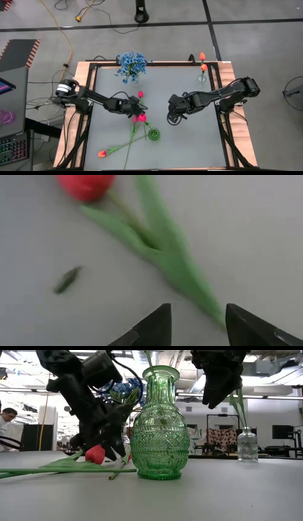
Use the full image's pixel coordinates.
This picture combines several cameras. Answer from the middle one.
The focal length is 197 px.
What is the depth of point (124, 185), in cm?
13.1
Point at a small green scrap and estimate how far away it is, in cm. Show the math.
Location: (67, 280)
Opposite edges: (54, 293), (79, 266)
Span in pixels = √((79 − 54)² + (293 − 266)²) = 37 px
Physical span ≈ 2.0 cm
Distance from the camera = focal length × physical span ÷ span in pixels = 197 × 2.0 ÷ 37 = 10.6 cm
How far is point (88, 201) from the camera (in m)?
0.117
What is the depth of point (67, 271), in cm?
11.1
